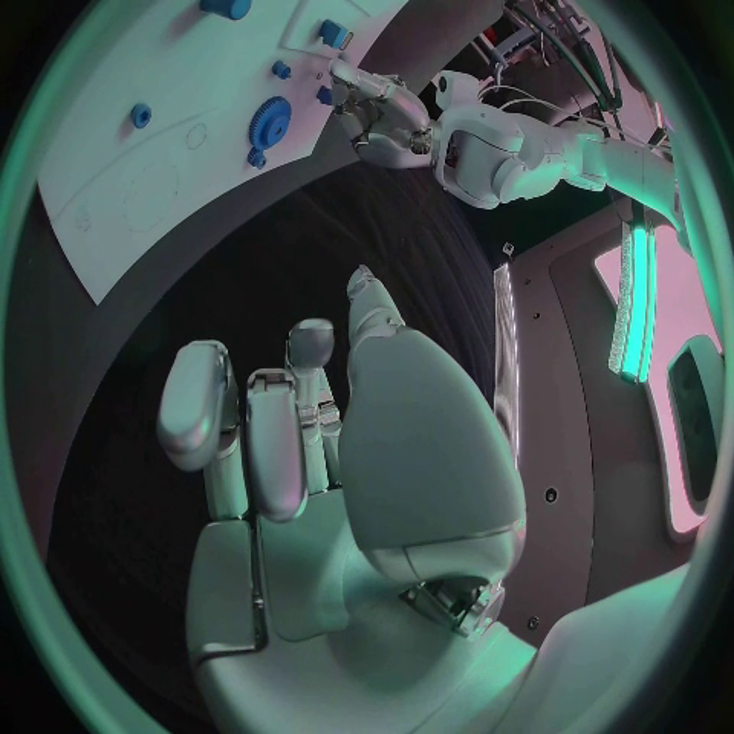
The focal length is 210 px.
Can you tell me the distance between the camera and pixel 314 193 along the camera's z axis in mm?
645

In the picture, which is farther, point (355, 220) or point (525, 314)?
point (525, 314)

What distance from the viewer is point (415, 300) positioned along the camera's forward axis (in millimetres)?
947

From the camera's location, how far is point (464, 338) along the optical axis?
4.129 ft

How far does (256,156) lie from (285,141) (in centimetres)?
6.6

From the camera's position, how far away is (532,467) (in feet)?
3.345

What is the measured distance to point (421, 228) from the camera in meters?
1.224

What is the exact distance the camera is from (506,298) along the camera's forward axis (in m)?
2.077

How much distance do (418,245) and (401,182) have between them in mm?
501

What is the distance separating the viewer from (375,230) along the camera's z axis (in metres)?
0.859

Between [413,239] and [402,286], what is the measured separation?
1.260ft

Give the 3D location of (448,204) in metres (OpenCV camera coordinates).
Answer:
(1.006, -1.488, 1.975)

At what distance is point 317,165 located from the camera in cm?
38.1

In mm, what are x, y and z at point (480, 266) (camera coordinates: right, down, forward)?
(1442, -955, 2138)

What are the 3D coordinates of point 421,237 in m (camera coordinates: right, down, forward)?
(0.381, -0.651, 1.185)

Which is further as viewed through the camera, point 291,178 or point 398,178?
point 398,178

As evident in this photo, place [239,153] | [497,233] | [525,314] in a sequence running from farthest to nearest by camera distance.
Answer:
[497,233], [525,314], [239,153]

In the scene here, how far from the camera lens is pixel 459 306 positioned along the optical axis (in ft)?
4.349

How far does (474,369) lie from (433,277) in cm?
57.2

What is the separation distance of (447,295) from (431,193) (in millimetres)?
1091

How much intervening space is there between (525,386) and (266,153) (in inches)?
75.18

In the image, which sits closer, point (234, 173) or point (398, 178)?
point (234, 173)

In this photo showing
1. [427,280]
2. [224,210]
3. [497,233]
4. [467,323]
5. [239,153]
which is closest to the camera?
[239,153]
